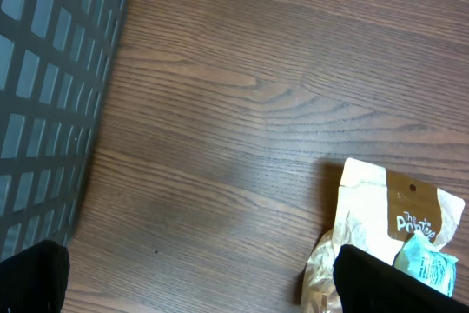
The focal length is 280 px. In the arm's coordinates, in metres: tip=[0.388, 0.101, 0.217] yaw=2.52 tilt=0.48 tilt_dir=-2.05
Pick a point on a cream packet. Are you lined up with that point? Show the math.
Cream packet: at (391, 204)
Spot straight below the gripper: (210, 190)
Offset right in the image ≈ 0.166 m
Offset up in the image ≈ -0.004 m
Image right, in the arm's axes = (cos(yaw), sin(yaw)) = (cos(2.52), sin(2.52)) = (-0.813, 0.582)
Image up, in the arm's axes = (-sin(yaw), cos(yaw)) = (-0.582, -0.813)
Move = offset right * image right + offset up * image up = 0.166 * (-0.813, 0.582) + (-0.004) * (-0.582, -0.813) = (-0.133, 0.100) m
New position = tip + move = (0.388, 0.101) + (-0.133, 0.100) = (0.255, 0.201) m
Distance to move = sqrt((-0.133)^2 + 0.100^2) = 0.166 m
Lined up (within 0.02 m)? 0.166 >= 0.02, so no
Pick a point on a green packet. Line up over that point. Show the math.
Green packet: at (427, 264)
Spot straight below the gripper: (210, 190)
Offset right in the image ≈ 0.185 m
Offset up in the image ≈ -0.052 m
Image right, in the arm's axes = (cos(yaw), sin(yaw)) = (cos(2.52), sin(2.52)) = (-0.813, 0.582)
Image up, in the arm's axes = (-sin(yaw), cos(yaw)) = (-0.582, -0.813)
Move = offset right * image right + offset up * image up = 0.185 * (-0.813, 0.582) + (-0.052) * (-0.582, -0.813) = (-0.120, 0.150) m
New position = tip + move = (0.388, 0.101) + (-0.120, 0.150) = (0.268, 0.251) m
Distance to move = sqrt((-0.120)^2 + 0.150^2) = 0.192 m
Lined up before the move (within 0.02 m)? 0.192 >= 0.02, so no
